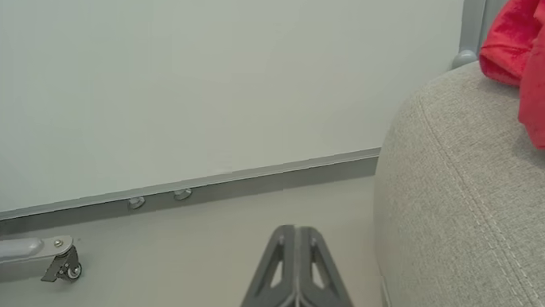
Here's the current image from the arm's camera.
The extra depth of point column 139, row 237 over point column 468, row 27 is 6.3 in.
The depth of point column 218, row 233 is 29.3 in.
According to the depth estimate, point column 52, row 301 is 27.1 in from the camera.
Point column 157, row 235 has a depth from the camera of 30.4 in.
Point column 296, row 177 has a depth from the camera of 32.7 in.
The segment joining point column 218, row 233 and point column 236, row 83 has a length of 11.2 in.
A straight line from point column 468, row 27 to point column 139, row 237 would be 27.4 in long.
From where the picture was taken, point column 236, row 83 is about 26.2 in away.
